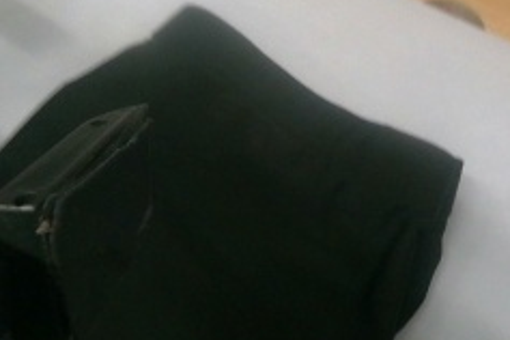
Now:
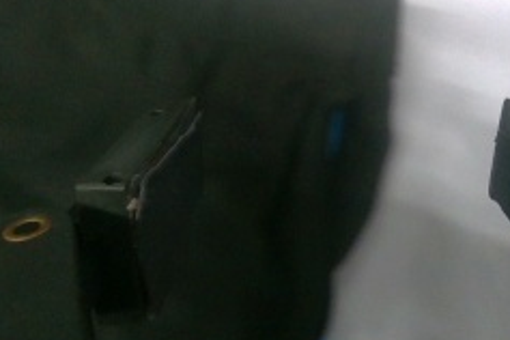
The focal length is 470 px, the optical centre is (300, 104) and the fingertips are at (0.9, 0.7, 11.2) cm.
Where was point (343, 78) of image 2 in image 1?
[427, 210]
